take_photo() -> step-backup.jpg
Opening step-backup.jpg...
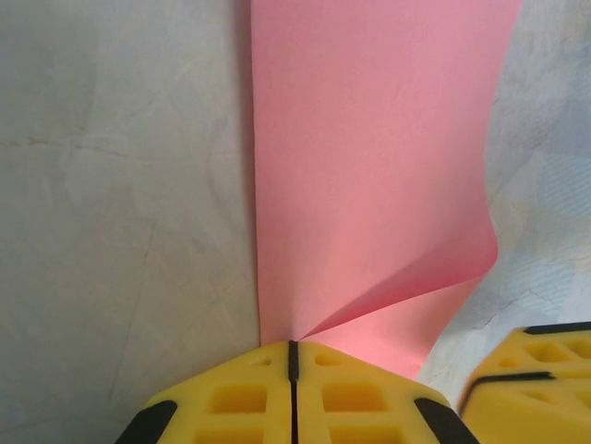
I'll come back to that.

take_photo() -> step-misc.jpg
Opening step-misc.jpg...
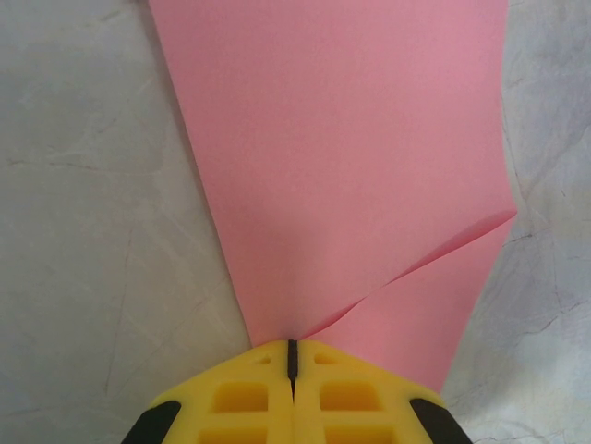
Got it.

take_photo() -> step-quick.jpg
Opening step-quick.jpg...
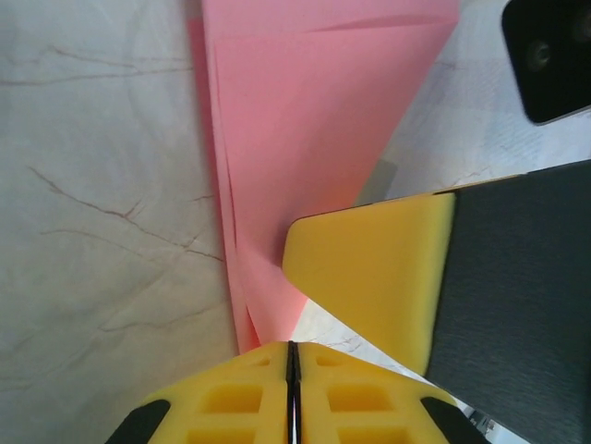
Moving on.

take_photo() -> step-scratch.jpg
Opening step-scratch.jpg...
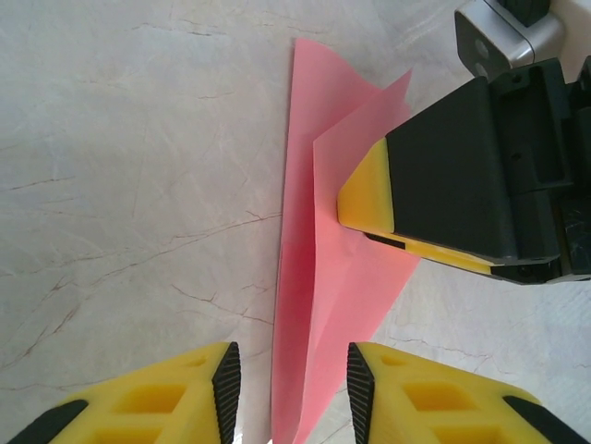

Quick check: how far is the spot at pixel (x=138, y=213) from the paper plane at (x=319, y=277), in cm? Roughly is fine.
8 centimeters
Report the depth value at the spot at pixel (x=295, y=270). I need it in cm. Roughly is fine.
16 centimeters
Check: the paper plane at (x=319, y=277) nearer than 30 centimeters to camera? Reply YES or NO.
YES
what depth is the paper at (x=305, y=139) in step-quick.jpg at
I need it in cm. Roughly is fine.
9 centimeters
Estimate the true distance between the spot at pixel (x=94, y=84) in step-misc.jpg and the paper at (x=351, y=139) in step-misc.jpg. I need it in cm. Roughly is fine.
5 centimeters
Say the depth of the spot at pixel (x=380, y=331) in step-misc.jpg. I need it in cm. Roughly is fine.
11 centimeters
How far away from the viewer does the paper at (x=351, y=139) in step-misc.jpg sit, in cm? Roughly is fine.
9 centimeters
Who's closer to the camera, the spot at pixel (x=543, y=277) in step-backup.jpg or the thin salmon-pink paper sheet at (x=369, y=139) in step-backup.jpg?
the thin salmon-pink paper sheet at (x=369, y=139) in step-backup.jpg
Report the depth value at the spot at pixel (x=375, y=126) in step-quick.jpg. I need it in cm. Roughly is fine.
11 centimeters
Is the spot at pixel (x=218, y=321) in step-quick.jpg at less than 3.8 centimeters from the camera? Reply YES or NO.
NO
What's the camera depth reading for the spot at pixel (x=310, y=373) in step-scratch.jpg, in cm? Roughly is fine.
16 centimeters
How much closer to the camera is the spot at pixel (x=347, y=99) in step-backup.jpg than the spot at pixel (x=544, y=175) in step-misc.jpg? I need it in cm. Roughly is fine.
5 centimeters
